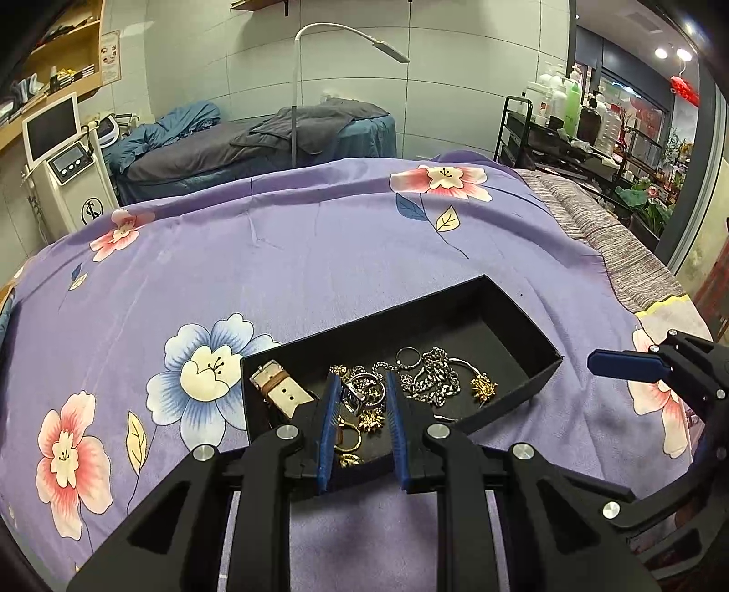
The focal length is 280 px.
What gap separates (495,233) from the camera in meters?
0.309

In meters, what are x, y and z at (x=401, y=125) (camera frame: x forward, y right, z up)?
(1.164, 0.186, 0.904)

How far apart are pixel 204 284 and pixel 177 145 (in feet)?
4.408

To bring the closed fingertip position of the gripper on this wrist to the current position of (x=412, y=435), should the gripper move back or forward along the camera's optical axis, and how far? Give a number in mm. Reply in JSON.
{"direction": "back", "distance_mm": 52}

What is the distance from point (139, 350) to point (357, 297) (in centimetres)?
23.9

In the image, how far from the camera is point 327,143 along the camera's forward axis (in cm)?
73.4

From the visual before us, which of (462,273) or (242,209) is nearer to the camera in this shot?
(462,273)

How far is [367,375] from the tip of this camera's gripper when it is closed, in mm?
72

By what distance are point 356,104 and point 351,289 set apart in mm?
1011

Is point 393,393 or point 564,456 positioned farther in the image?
point 564,456

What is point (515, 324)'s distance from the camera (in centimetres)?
18.7

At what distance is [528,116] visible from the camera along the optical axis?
51.7 centimetres

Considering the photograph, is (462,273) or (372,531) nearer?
(372,531)

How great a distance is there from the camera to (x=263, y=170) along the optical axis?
79.7 cm

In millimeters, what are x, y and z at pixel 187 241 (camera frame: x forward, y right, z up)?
(352, -267, 100)

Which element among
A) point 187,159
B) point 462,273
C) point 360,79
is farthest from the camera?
point 360,79

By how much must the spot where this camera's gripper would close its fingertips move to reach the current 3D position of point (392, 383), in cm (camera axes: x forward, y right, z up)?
(-2.0, 1.2, 0.4)

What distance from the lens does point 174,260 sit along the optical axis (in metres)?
0.321

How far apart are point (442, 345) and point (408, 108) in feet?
4.363

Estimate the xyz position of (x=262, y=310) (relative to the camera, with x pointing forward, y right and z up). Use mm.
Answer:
(257, -98, -2)

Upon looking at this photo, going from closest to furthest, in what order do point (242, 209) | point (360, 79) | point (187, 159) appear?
1. point (242, 209)
2. point (187, 159)
3. point (360, 79)

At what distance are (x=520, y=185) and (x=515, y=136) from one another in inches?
19.83

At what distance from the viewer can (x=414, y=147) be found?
1.225 meters

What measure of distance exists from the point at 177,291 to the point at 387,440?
285 millimetres

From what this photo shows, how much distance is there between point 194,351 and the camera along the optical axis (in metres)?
0.226

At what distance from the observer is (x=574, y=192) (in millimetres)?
374

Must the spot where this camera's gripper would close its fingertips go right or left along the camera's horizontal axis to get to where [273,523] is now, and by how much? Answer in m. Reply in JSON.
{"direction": "left", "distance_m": 0.020}
